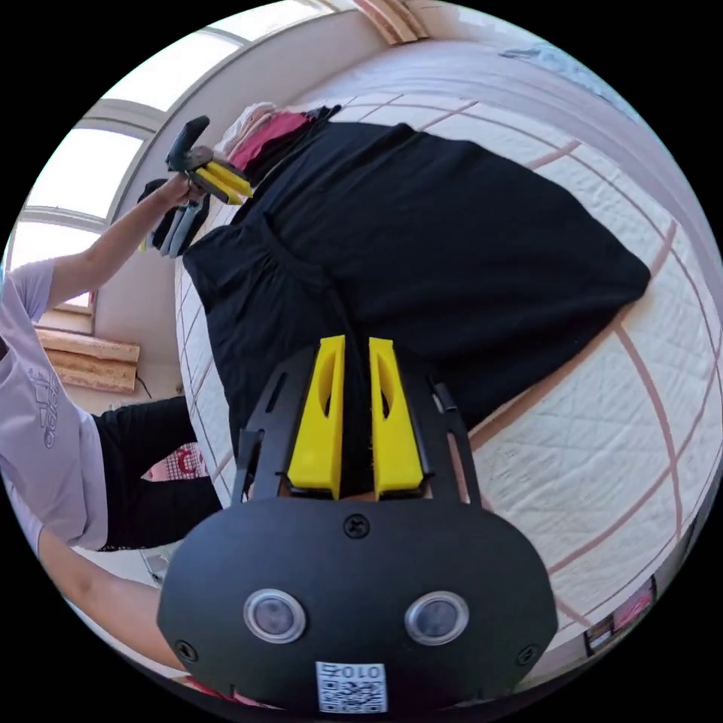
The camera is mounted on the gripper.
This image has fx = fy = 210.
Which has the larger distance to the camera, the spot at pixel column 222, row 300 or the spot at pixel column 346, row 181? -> The spot at pixel column 222, row 300
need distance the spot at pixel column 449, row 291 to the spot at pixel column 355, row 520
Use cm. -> 19.9 centimeters
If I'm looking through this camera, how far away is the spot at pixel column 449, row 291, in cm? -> 18.6 centimeters
